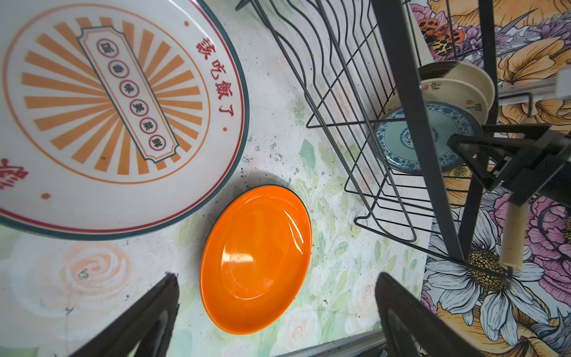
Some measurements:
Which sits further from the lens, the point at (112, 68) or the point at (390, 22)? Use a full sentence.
Of the point at (390, 22) and the point at (112, 68), the more distant from the viewpoint is the point at (112, 68).
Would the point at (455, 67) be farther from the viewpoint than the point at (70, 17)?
yes
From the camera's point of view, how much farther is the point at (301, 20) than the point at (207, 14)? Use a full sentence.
The front-to-back separation from the point at (207, 14) back to the point at (301, 20) is 0.113 m.
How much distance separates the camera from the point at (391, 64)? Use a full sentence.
The depth of the point at (391, 64) is 0.124 m.
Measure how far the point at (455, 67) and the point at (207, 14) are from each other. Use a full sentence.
The distance from the point at (455, 67) to the point at (207, 14) is 0.386 m.
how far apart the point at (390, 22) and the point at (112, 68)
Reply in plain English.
Straight-line distance, the point at (390, 22) to the point at (112, 68): 0.177 m.
